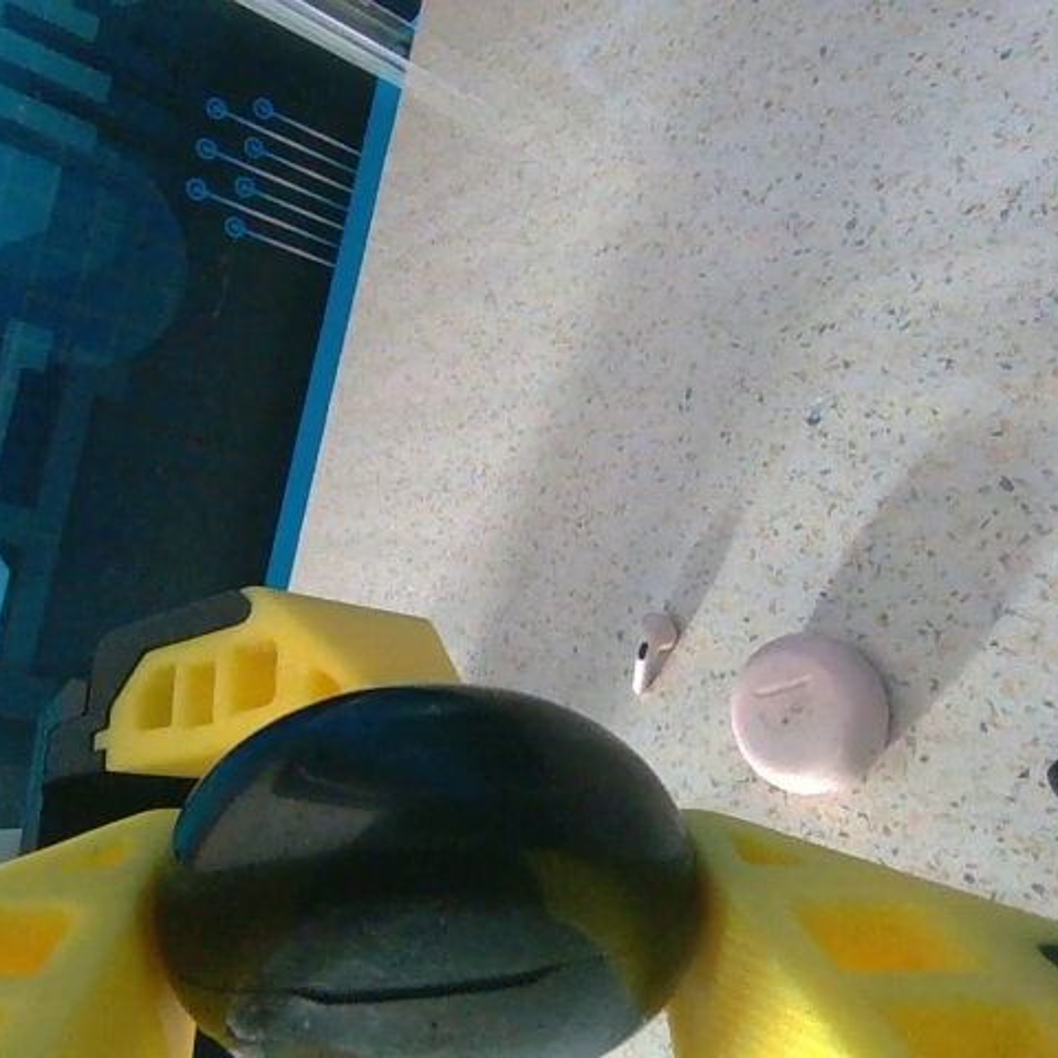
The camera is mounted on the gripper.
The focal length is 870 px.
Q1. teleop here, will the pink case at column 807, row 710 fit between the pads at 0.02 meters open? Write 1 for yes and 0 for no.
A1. 0

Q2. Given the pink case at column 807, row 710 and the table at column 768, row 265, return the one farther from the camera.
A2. The table

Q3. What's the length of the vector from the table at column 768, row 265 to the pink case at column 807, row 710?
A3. About 0.18 meters

